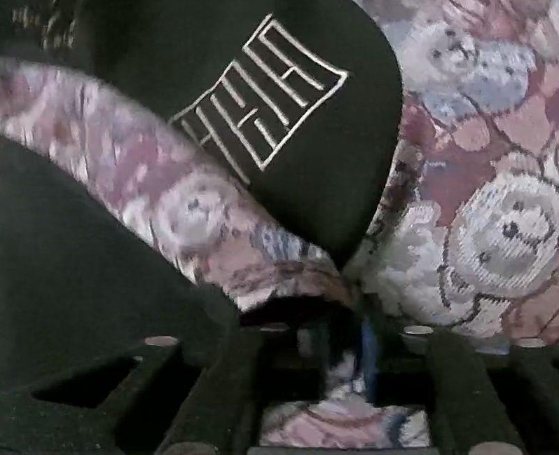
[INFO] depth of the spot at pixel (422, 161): 16 centimetres
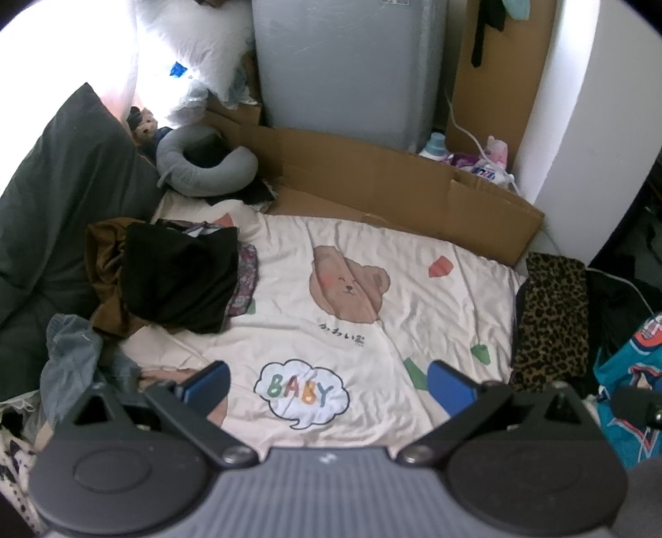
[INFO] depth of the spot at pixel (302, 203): 88 centimetres
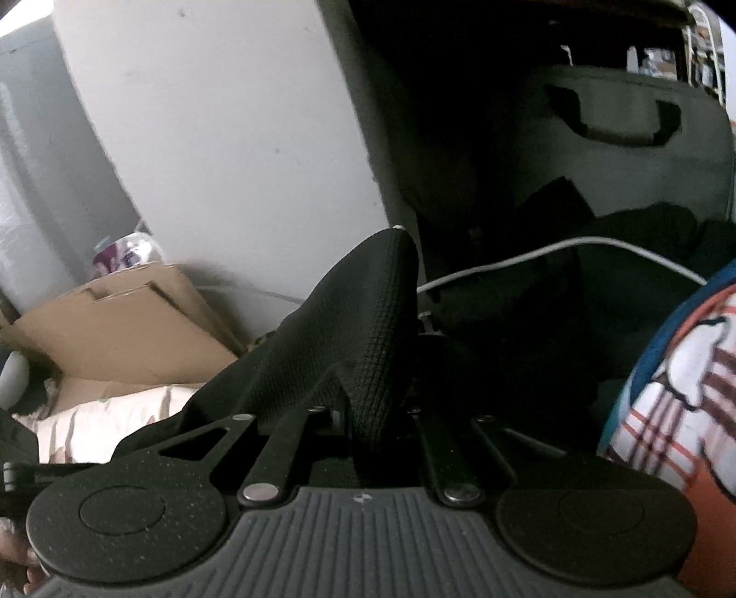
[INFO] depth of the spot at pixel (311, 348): 15 centimetres
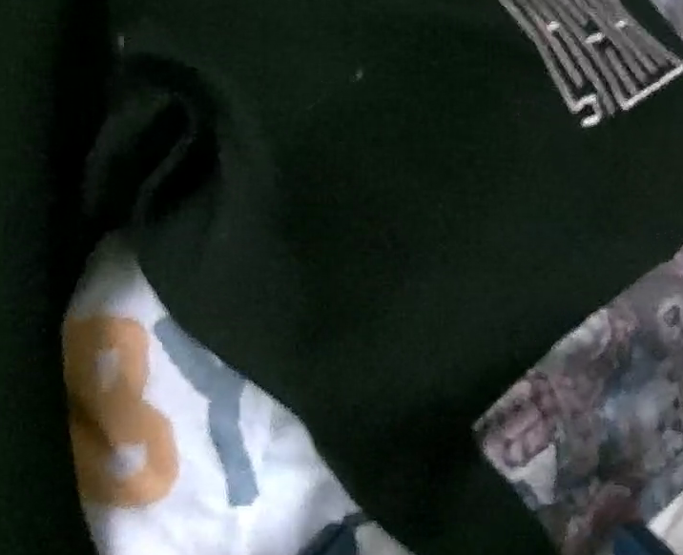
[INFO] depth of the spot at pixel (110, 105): 19 centimetres
